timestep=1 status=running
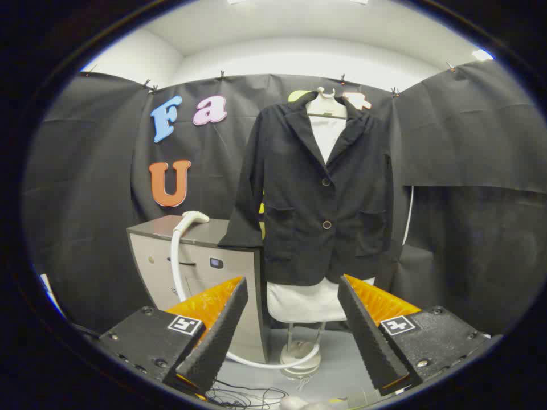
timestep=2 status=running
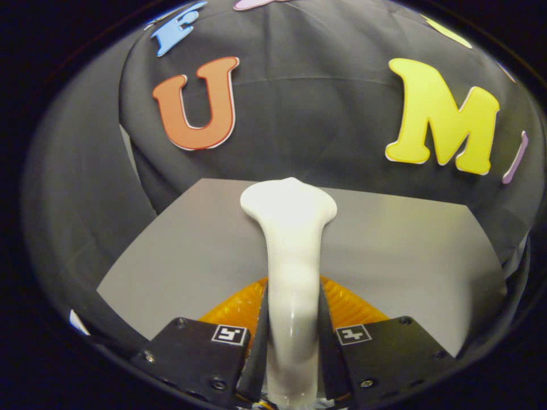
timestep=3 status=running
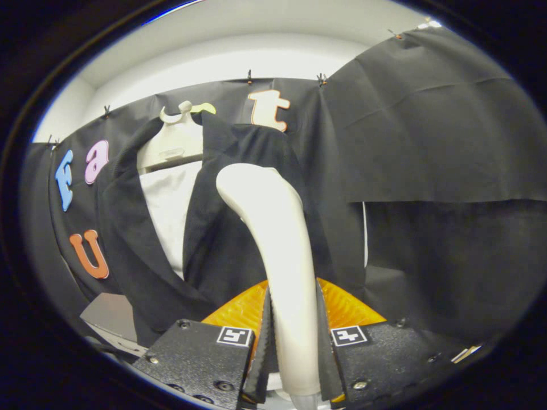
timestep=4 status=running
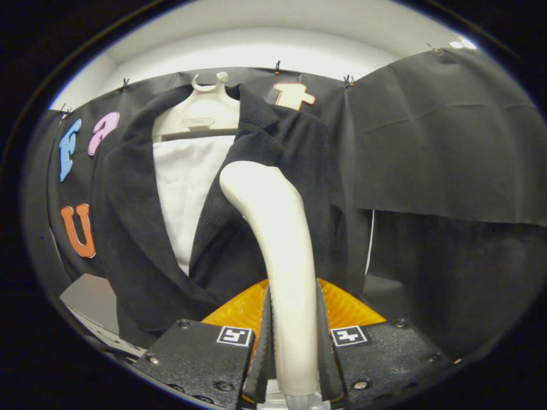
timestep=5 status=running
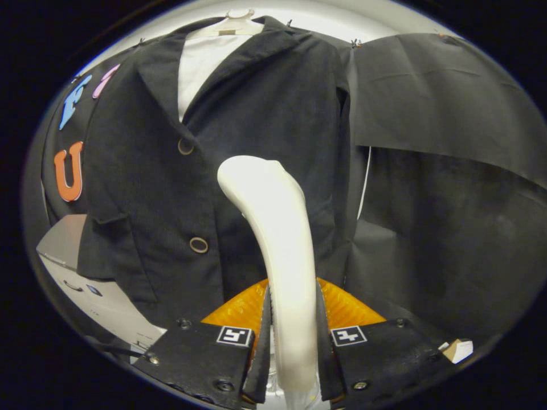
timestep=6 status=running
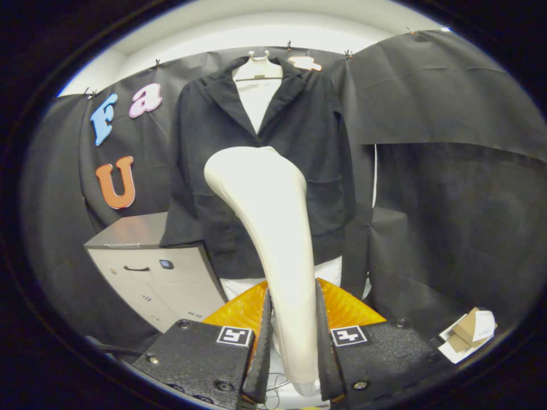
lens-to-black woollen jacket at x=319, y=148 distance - 390 millimeters.
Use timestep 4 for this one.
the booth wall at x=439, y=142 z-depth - 324 millimeters.
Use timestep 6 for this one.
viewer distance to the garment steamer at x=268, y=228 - 125 millimeters.
